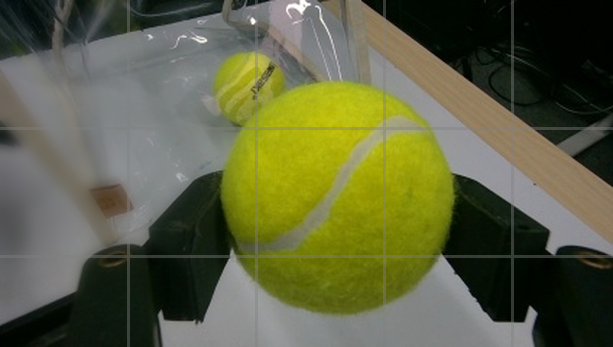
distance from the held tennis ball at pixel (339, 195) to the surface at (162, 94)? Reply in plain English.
A string stretched from the held tennis ball at pixel (339, 195) to the surface at (162, 94) would measure 12.5 inches.
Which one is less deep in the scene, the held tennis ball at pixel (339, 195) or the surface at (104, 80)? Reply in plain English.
From the camera's viewpoint, the closer of the held tennis ball at pixel (339, 195) and the surface at (104, 80) is the held tennis ball at pixel (339, 195).
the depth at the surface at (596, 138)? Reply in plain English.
From where the picture was taken, the surface at (596, 138) is about 48.9 inches away.
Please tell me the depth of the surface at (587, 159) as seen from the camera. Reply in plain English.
From the viewpoint of this photo, the surface at (587, 159) is 48.1 inches away.
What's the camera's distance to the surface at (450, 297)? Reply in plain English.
The surface at (450, 297) appears at a camera distance of 9.0 inches.
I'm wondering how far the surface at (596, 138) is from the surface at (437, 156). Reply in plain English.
The real-world distance between the surface at (437, 156) and the surface at (596, 138) is approximately 64.1 inches.
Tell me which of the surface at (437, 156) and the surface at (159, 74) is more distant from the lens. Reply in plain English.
Depth comparison of the surface at (437, 156) and the surface at (159, 74): the farther is the surface at (159, 74).
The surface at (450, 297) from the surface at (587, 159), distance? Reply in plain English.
The direct distance between the surface at (450, 297) and the surface at (587, 159) works out to 55.7 inches.
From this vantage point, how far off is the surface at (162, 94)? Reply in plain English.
Looking through the camera, the surface at (162, 94) is about 12.9 inches away.
